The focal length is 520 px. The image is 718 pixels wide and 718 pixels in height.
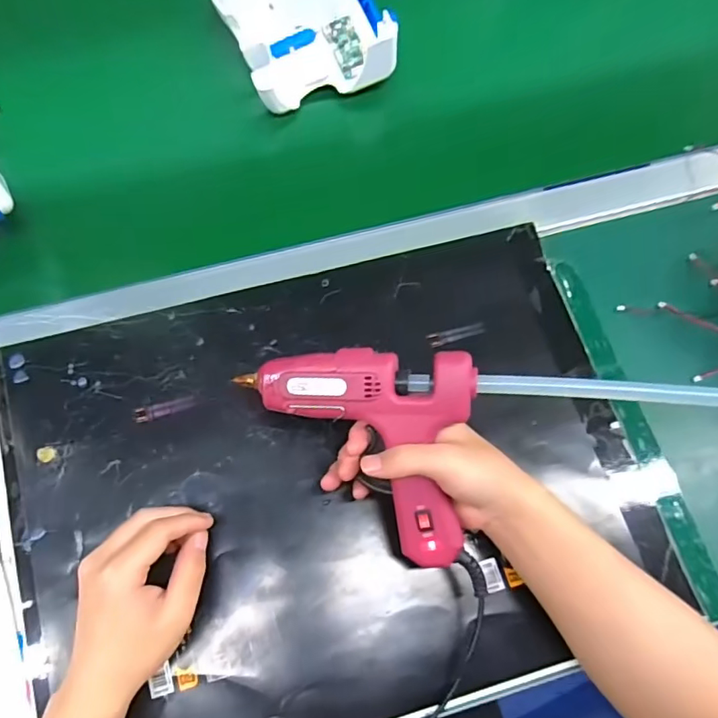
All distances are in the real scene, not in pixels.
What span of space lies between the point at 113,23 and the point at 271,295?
0.506 meters

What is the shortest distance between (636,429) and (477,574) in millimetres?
195

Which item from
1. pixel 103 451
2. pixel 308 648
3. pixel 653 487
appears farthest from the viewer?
pixel 653 487

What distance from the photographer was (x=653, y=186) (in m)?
0.556

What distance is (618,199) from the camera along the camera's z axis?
0.542 m

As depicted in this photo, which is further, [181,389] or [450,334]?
[450,334]

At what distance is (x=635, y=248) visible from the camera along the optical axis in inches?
20.33

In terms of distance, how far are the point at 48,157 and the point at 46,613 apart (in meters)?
0.671

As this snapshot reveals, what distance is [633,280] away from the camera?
0.509 metres

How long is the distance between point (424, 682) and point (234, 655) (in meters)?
0.138

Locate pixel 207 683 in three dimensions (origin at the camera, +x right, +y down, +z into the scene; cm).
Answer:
(-10.8, 23.1, 33.3)

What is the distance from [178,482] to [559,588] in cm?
28.7

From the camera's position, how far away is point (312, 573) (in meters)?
0.377

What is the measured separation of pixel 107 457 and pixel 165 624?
5.89 inches

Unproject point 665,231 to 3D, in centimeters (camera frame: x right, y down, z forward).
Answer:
(27.4, -10.9, 52.7)

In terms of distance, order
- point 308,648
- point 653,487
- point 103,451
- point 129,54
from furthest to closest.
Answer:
1. point 129,54
2. point 653,487
3. point 103,451
4. point 308,648

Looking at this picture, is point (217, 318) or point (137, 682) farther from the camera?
point (217, 318)

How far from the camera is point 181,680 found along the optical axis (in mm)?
332

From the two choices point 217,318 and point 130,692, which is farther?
point 217,318

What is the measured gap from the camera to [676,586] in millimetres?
407

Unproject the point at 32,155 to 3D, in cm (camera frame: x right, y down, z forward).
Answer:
(-46.5, -28.1, 73.6)

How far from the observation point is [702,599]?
404 millimetres

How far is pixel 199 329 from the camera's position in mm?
432
